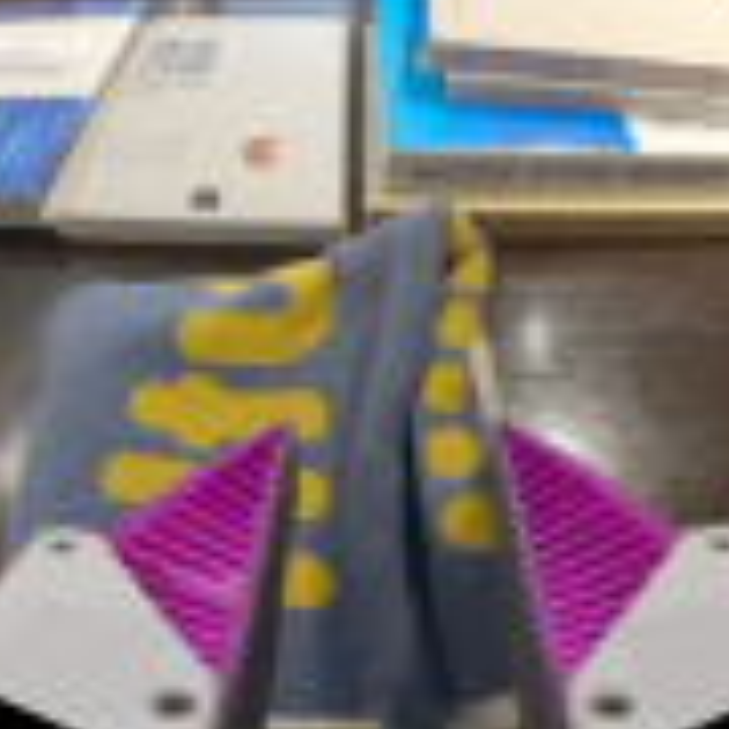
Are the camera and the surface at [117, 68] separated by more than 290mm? yes
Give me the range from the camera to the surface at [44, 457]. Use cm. about 23.5cm
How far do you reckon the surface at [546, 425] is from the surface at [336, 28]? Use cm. about 31.0cm
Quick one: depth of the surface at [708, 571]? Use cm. about 9.7cm
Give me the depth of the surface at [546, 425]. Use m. about 0.292m
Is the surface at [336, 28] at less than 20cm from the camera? no
